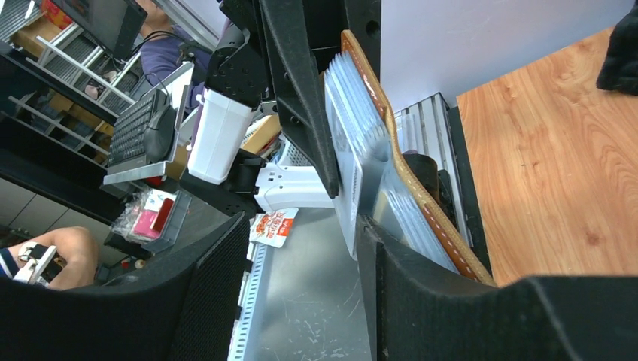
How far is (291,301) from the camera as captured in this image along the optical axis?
641mm

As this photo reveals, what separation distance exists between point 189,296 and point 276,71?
0.474 feet

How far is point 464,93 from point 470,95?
1.6cm

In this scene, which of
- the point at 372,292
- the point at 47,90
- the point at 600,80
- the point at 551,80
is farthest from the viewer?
the point at 47,90

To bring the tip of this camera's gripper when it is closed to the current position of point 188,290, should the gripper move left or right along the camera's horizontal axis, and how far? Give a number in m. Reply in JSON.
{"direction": "left", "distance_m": 0.026}

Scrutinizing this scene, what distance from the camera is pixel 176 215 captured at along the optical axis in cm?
349.3

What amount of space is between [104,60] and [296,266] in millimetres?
4247

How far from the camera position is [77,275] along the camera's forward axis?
75.0 centimetres

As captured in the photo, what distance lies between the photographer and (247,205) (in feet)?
1.556

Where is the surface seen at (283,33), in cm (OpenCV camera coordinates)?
(-1.6, -7.3, 16.2)

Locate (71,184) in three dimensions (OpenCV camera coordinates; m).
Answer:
(-2.879, 0.071, 3.780)

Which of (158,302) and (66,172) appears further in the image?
(66,172)

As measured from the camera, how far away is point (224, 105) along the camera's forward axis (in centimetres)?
33.0

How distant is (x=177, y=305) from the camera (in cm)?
7.3

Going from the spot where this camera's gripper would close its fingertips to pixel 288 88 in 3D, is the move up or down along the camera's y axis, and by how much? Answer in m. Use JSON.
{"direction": "up", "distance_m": 0.074}

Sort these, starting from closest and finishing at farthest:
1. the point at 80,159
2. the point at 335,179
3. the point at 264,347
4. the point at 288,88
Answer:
the point at 335,179 → the point at 288,88 → the point at 264,347 → the point at 80,159

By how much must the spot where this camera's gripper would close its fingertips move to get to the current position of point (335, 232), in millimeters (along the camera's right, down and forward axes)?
(47, 91, 513)

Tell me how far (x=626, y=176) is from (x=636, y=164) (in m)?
0.019

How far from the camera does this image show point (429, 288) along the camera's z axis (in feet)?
0.212

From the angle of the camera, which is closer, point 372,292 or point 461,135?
point 372,292

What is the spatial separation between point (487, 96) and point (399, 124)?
0.182m

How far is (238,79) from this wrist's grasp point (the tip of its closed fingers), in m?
0.199

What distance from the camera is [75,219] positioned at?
3725 mm

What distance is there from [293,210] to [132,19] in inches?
19.54

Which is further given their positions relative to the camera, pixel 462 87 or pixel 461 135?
pixel 462 87

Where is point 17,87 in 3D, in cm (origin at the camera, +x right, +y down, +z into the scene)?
(-335.1, -102.3, 360.6)

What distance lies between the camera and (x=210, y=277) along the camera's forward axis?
95 mm
